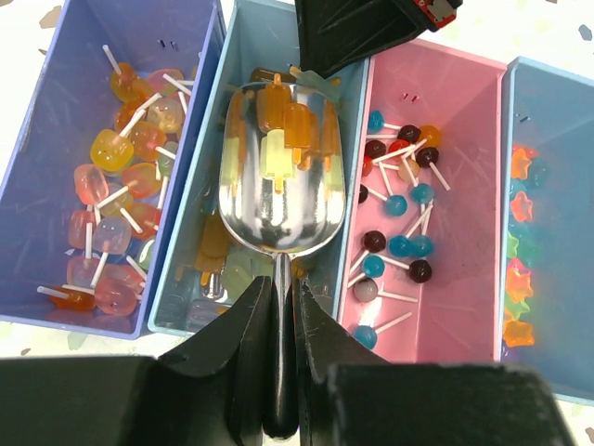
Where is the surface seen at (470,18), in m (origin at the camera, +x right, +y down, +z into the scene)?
(0.135, -0.168, 0.290)

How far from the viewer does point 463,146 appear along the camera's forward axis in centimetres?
21.6

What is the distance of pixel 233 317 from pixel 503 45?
311 mm

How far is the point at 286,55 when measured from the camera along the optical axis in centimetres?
20.8

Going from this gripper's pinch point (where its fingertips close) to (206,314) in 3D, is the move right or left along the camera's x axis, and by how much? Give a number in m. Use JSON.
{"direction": "left", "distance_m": 0.047}

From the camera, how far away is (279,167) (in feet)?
0.565

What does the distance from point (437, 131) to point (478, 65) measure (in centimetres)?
5.9

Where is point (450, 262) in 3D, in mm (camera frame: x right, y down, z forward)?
(84, 21, 206)

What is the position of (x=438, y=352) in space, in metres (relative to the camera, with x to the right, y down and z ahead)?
(0.075, 0.070, 0.200)

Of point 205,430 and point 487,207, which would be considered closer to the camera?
point 205,430

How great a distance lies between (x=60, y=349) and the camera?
20.4cm

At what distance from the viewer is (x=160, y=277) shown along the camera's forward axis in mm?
158

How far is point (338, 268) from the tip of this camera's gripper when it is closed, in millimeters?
26

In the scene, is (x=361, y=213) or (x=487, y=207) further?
(x=361, y=213)

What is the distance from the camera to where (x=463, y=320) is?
0.604 ft

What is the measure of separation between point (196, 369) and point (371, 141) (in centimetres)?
20.5

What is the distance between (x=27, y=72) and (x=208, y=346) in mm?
257

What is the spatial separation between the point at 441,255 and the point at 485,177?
55mm

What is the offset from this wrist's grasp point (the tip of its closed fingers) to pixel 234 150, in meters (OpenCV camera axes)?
(-0.025, -0.060, 0.026)

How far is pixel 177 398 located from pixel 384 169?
221mm

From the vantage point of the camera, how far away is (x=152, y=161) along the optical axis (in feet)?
0.698

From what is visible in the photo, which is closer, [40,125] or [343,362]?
[343,362]

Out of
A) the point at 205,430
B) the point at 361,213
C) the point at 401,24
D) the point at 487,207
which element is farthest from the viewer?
the point at 361,213

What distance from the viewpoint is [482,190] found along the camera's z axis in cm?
18.9

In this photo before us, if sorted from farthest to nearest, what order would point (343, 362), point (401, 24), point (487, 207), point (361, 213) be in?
point (361, 213), point (487, 207), point (401, 24), point (343, 362)

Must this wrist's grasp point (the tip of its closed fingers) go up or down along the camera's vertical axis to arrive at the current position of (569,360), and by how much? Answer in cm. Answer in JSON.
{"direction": "down", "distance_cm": 5.1}

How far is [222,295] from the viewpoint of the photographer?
21.0 cm
